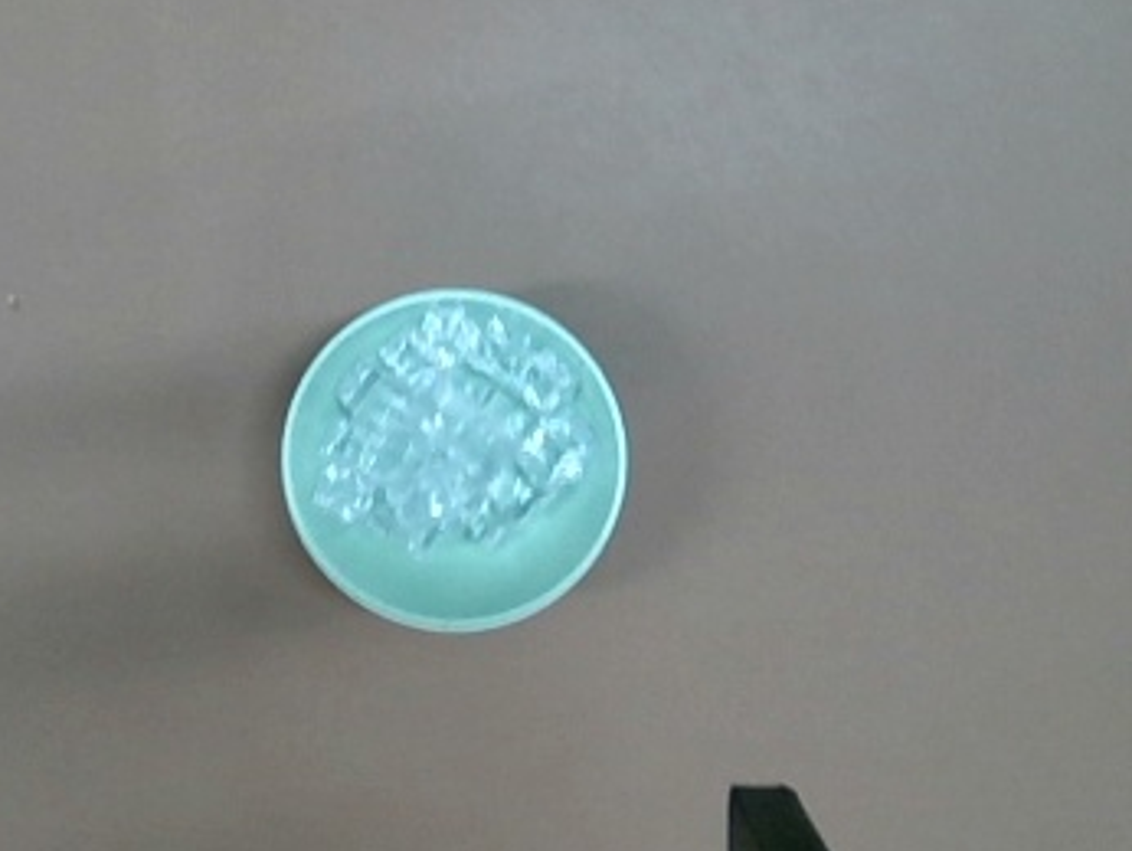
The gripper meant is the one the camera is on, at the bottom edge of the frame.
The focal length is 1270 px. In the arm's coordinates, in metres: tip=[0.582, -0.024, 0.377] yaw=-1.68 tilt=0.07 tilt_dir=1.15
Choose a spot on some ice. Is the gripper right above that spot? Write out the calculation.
Ice: at (453, 443)
Spot straight below the gripper: (460, 415)
Gap right in the image ~ -0.003 m
Gap up in the image ~ -0.011 m
Image right, in the arm's axes = (cos(yaw), sin(yaw)) = (cos(-1.68), sin(-1.68)) = (-0.109, -0.994)
Image up, in the arm's axes = (-sin(yaw), cos(yaw)) = (0.994, -0.109)
Move = gap right * image right + gap up * image up = -0.003 * (-0.109, -0.994) + (-0.011) * (0.994, -0.109) = (-0.011, 0.004) m
Goal = tip + move = (0.582, -0.024) + (-0.011, 0.004) = (0.571, -0.020) m
Distance to move = sqrt((-0.011)**2 + 0.004**2) = 0.012 m
Lined up (within 0.02 m)? 0.012 < 0.02, so yes
